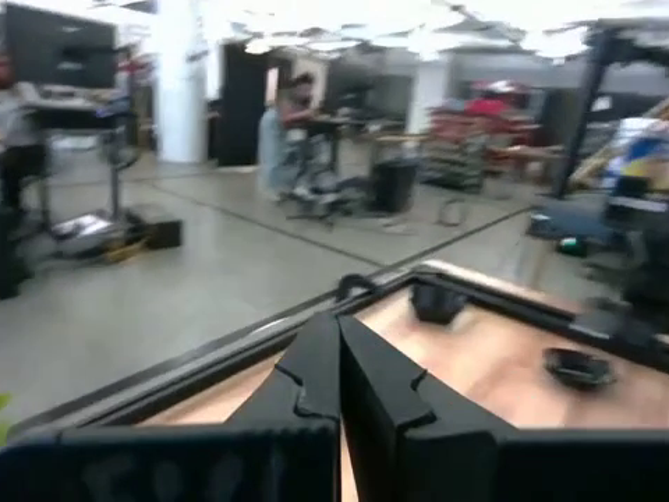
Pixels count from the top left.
farther from camera: the spot at pixel (418, 41) or the spot at pixel (212, 239)?
The spot at pixel (418, 41).
Checking: how far is the spot at pixel (6, 328) from my camera right now? (in m)
About 2.16 m.
depth check: the spot at pixel (31, 320) beyond the spot at pixel (74, 141)? Return a boolean.
False
Give the depth of the spot at pixel (436, 368) relative to the camera. (in m)
About 0.59 m.
what is distance of the spot at pixel (381, 230) to the camera
(in m)
About 4.36 m.
If you measured straight from the spot at pixel (31, 320) to the spot at pixel (381, 230) with a ruler, what would you get? (in m)
About 2.98 m.
